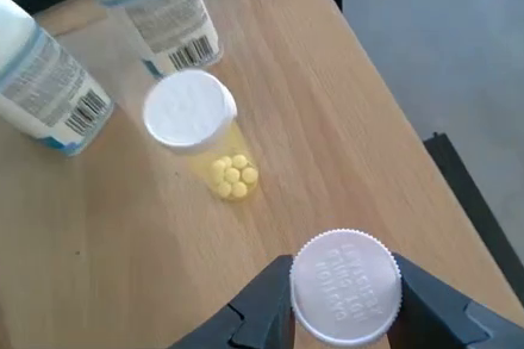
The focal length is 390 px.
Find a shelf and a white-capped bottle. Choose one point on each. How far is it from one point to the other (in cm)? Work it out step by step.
Shelf: pixel (57, 228), depth: about 17.0 cm
White-capped bottle: pixel (345, 286), depth: about 8.4 cm
Difference in the image plane: about 11.9 cm
Depth difference = 17.0 - 8.4 = 8.6 cm
Straight-line distance = sqrt(difference in the image plane^2 + depth difference^2) = sqrt(11.9^2 + 8.6^2) = 14.7 cm
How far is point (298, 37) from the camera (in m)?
0.190
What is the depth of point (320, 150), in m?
0.172
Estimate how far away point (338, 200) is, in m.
0.165
